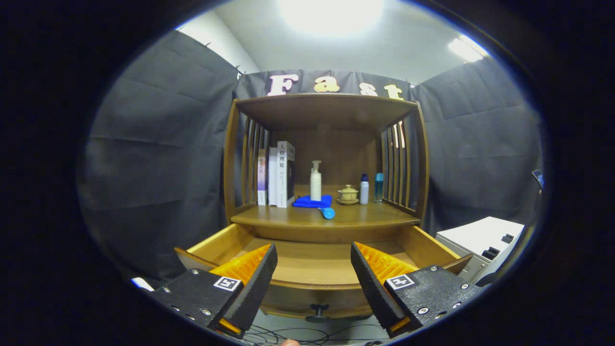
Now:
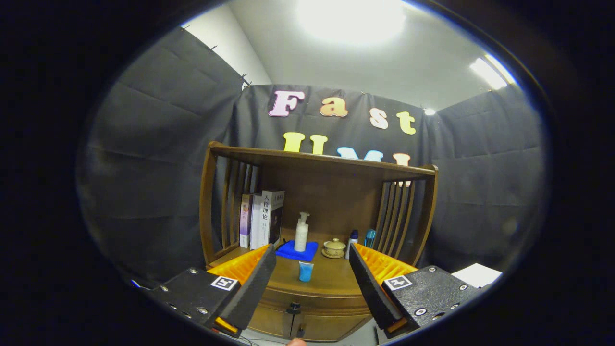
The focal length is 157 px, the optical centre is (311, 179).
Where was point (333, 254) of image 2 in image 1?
[348, 200]
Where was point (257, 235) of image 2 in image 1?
[275, 186]
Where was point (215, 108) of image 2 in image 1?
[217, 95]
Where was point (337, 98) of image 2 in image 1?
[328, 77]
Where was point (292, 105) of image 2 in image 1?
[288, 86]
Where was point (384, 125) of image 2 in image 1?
[374, 96]
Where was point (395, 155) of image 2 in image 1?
hidden
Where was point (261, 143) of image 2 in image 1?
hidden
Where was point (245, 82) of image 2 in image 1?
[239, 73]
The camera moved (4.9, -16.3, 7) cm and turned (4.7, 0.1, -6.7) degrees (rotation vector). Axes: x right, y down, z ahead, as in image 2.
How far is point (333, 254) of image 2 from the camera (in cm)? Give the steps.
Same point in image 1: (348, 200)
Lens distortion: too large to triangulate
Depth by eye ≈ 50.8 cm
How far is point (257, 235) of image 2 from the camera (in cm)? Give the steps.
Same point in image 1: (275, 186)
Lens distortion: too large to triangulate
Depth by eye ≈ 48.2 cm
